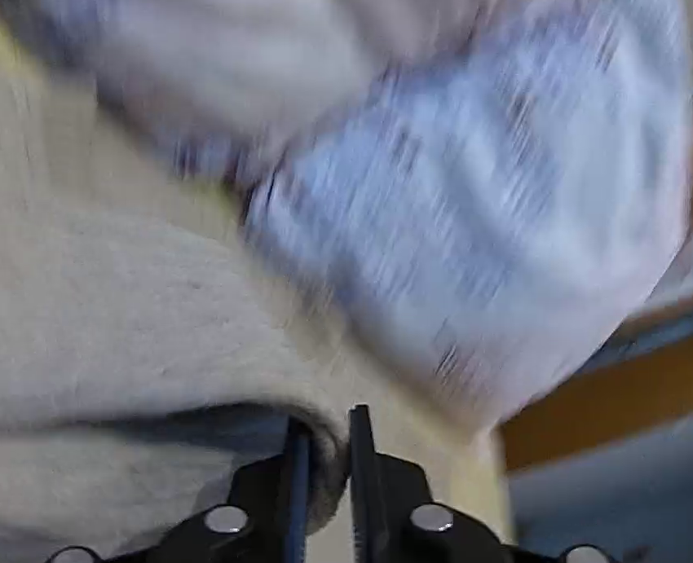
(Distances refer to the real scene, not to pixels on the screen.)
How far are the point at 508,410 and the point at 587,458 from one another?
142.7 cm

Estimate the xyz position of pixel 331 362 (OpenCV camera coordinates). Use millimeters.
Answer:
(-9, 49, 300)

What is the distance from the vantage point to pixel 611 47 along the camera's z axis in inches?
10.97

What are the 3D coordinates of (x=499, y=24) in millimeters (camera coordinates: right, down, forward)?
(85, -144, 244)

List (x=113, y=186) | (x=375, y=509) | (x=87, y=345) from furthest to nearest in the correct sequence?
(x=113, y=186)
(x=87, y=345)
(x=375, y=509)

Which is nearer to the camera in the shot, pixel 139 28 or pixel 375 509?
pixel 375 509

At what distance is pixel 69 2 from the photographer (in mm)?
152

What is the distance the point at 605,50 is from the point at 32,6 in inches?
12.91

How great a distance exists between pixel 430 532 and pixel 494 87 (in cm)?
26.5

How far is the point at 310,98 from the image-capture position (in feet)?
0.75

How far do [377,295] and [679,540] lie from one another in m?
4.64

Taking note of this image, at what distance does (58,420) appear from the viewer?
134 mm

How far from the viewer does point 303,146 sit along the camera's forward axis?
257 millimetres

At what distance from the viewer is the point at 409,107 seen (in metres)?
0.28

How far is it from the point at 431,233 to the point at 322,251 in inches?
2.59

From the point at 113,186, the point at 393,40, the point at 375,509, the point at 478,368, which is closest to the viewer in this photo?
the point at 375,509

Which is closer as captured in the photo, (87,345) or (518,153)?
(87,345)

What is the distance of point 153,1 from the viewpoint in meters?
0.16

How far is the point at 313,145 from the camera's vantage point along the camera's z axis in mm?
260

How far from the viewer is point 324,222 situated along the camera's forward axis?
27.6 cm

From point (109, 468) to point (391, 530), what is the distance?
10.8 centimetres

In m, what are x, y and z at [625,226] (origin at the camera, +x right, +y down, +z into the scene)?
(0.222, -0.045, 0.354)

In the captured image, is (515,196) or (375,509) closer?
(375,509)
